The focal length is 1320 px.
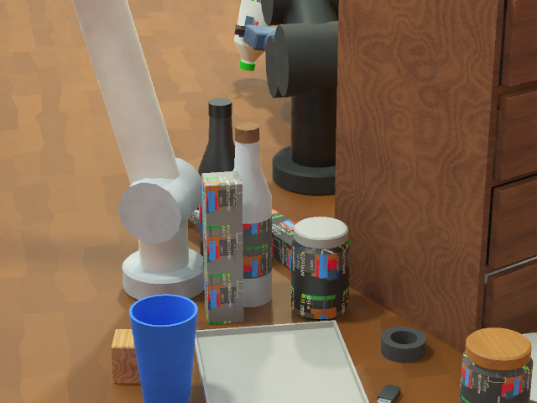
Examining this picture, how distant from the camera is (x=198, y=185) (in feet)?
5.490

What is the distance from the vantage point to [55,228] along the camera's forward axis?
187.6 centimetres

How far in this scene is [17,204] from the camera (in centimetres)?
195.7

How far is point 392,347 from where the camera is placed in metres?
1.526

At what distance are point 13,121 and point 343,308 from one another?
35.39 inches

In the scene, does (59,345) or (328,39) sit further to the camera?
(328,39)

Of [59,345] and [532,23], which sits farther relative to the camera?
[59,345]

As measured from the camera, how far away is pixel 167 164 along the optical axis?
5.330 ft

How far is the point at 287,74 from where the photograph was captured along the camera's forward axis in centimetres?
192.3

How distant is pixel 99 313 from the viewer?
1.642m

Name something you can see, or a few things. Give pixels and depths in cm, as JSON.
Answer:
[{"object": "bottle", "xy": [254, 217], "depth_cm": 160.9}, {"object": "plug", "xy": [389, 394], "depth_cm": 145.0}]

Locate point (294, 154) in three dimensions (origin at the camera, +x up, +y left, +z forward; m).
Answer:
(0.072, -0.040, 2.009)

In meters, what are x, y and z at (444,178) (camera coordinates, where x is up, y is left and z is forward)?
(0.026, -0.201, 1.502)

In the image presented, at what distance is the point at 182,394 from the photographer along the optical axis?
143.4 centimetres

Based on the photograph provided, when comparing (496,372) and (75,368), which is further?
(75,368)

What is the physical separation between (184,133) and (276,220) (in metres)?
0.470

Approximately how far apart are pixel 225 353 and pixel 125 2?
43.4cm

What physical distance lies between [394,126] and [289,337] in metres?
0.282
